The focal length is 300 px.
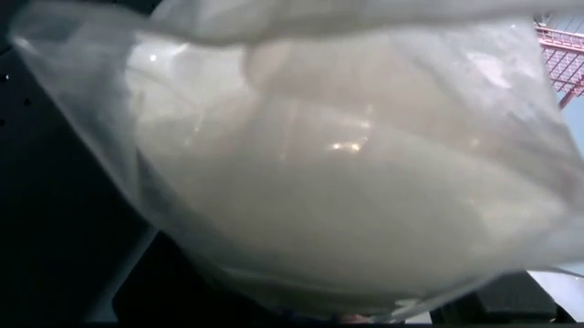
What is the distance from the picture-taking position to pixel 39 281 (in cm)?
18.9

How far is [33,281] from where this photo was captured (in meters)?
0.189
